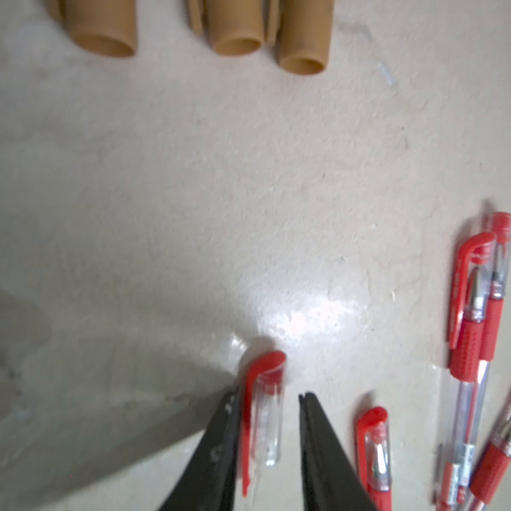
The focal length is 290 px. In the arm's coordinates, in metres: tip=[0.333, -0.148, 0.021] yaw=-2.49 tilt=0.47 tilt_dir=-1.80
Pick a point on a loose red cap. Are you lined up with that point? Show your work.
Loose red cap: pixel (264, 411)
Spot straight below the gripper: (263, 404)
Error right in the image ≈ 0.002 m
Error up in the image ≈ -0.004 m
Image right, in the arm's axes = (cos(yaw), sin(yaw)) = (cos(-2.49), sin(-2.49)) = (-0.795, -0.606)
Image up, in the arm's axes = (-sin(yaw), cos(yaw)) = (0.606, -0.795)
Move = error right × image right + error up × image up = 0.002 × (-0.795, -0.606) + (-0.004) × (0.606, -0.795) = (-0.004, 0.002) m
New position = tip + move = (0.333, -0.148) + (-0.004, 0.002) = (0.329, -0.146) m
Length of the move = √((-0.004)² + 0.002²) = 0.004 m
Lined up (within 0.02 m)? 0.004 < 0.02, so yes
